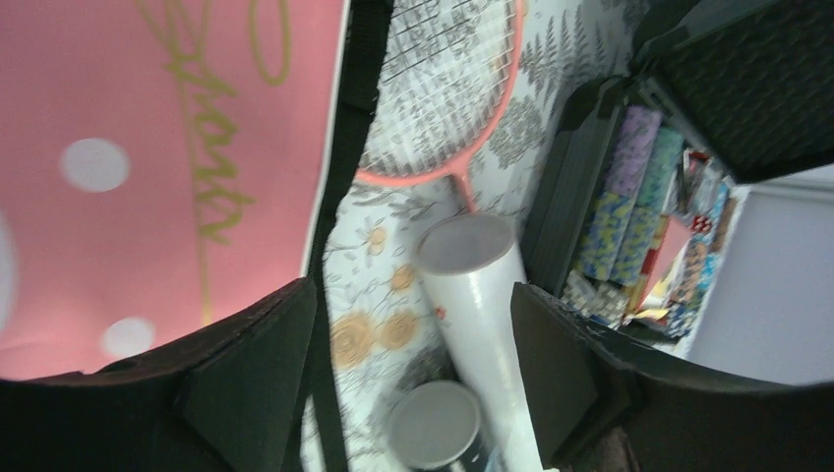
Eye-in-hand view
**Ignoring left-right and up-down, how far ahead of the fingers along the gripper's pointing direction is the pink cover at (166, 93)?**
Ignoring sideways offset, the pink cover at (166, 93) is ahead of the fingertips along the gripper's axis by 5.3 cm.

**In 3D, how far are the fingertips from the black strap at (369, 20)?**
From the fingertips, the distance to the black strap at (369, 20) comes to 14.9 cm.

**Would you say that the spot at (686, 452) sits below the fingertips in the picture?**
Yes.

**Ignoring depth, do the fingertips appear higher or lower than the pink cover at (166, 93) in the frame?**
In the frame, the fingertips appear lower than the pink cover at (166, 93).

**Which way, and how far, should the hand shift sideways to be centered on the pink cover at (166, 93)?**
In the left-right direction, the pink cover at (166, 93) is displaced from the claw by 8.7 cm to the left.

